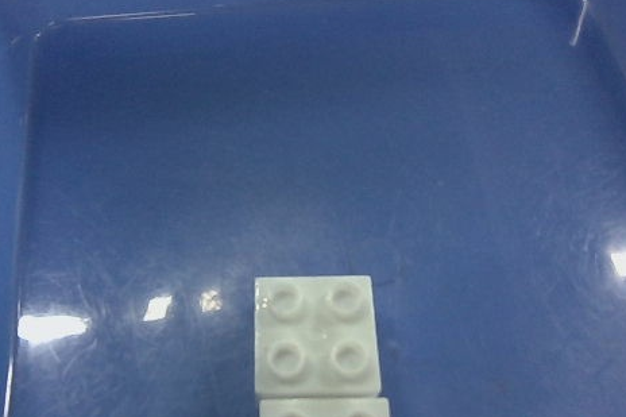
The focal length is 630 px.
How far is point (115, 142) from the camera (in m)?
0.215
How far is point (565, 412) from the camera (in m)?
0.175
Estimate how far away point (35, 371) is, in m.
0.178
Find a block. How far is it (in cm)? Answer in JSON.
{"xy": [317, 348], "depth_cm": 16.2}
